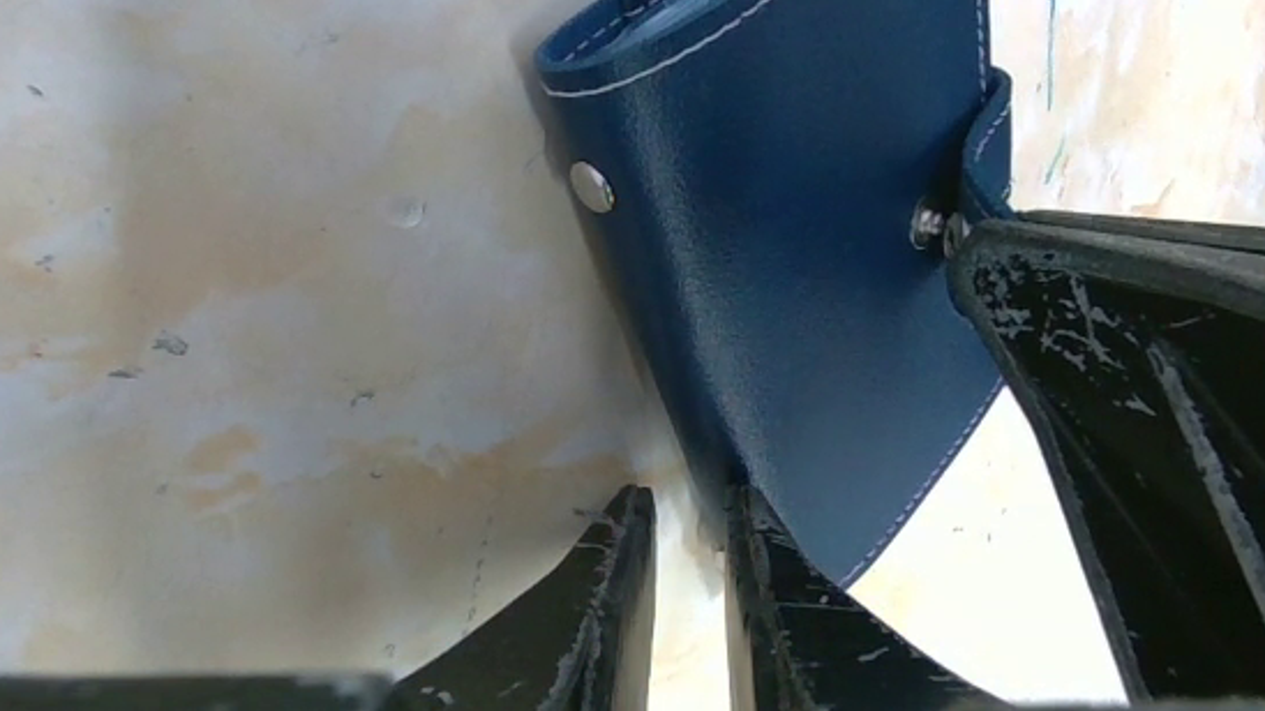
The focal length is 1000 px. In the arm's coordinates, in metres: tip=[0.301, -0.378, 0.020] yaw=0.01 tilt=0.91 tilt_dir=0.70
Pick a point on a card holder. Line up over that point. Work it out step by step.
Card holder: at (772, 84)
Going straight down, the gripper lands at: (647, 491)
Gap right in the picture ≈ 0.005 m
Gap up in the picture ≈ 0.061 m
Picture right, in the arm's axes = (cos(yaw), sin(yaw)) = (cos(0.01), sin(0.01)) = (1.000, 0.010)
Picture up, in the arm's axes = (-sin(yaw), cos(yaw)) = (-0.010, 1.000)
Move = gap right × picture right + gap up × picture up = 0.005 × (1.000, 0.010) + 0.061 × (-0.010, 1.000) = (0.004, 0.061) m
Target = tip + move = (0.301, -0.378) + (0.004, 0.061) = (0.305, -0.317) m
Distance to move = √(0.004² + 0.061²) = 0.061 m
Lined up to begin with (within 0.02 m)? 0.061 ≥ 0.02, so no
